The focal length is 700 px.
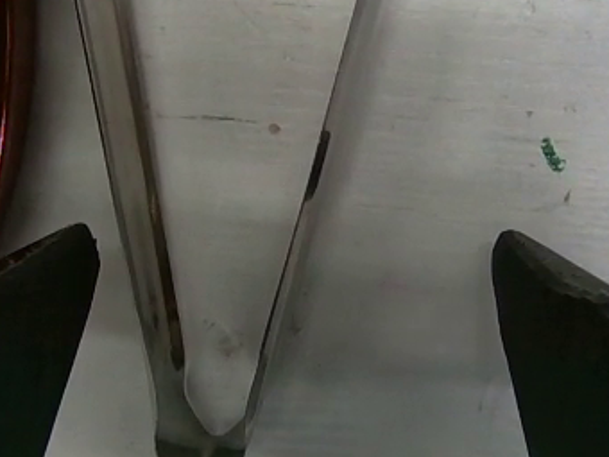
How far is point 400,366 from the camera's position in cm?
17.2

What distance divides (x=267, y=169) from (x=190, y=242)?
27mm

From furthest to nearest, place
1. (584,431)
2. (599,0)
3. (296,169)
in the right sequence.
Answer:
1. (296,169)
2. (599,0)
3. (584,431)

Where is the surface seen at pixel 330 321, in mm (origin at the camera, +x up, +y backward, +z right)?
(-22, -172, 6)

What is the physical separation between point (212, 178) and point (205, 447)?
72 mm

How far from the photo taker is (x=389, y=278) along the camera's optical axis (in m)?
0.17

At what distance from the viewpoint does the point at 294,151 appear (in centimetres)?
16.0

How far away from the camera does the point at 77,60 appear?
0.16m

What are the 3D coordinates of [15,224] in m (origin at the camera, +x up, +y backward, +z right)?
(0.001, -0.176, -0.072)

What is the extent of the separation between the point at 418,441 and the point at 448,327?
32 millimetres

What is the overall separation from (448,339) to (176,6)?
3.93 inches

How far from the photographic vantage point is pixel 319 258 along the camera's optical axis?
0.17 meters

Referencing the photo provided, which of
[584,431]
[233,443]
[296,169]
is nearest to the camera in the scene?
[584,431]

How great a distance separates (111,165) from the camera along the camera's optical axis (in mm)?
167

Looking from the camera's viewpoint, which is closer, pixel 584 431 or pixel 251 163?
pixel 584 431

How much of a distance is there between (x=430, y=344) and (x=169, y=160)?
0.08 metres

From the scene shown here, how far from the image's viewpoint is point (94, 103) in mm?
163

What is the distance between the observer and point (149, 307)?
17.7cm

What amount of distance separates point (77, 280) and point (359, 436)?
8.0cm

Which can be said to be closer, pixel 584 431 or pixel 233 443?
pixel 584 431

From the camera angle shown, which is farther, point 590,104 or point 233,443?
point 233,443

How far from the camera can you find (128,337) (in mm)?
181

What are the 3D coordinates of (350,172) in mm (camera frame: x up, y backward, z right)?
(13, -160, 10)
